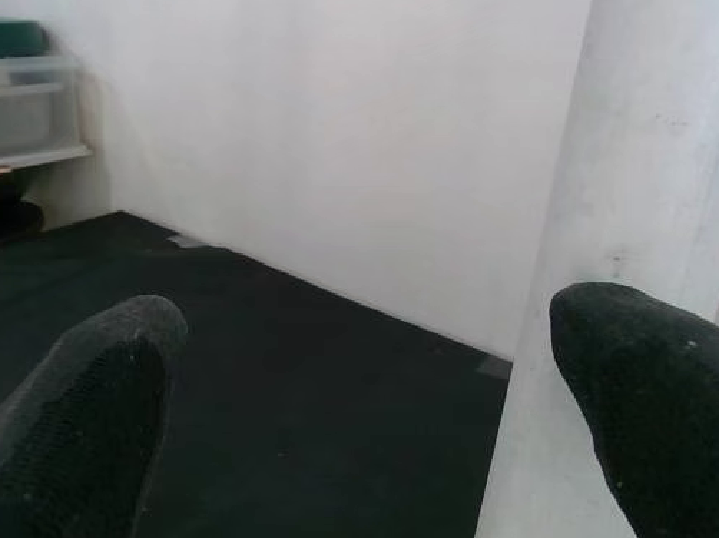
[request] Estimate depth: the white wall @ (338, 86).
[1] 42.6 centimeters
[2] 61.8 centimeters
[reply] 2
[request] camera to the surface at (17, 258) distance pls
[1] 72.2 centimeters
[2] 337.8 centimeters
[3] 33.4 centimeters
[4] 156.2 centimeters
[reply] 1
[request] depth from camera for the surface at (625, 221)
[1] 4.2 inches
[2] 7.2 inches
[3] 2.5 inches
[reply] 1
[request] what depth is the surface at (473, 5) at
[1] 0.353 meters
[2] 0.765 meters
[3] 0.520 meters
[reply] 3
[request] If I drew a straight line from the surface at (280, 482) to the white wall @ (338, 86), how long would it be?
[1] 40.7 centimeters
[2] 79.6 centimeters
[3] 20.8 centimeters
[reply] 1
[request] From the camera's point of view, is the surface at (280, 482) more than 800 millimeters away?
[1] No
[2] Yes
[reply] 1
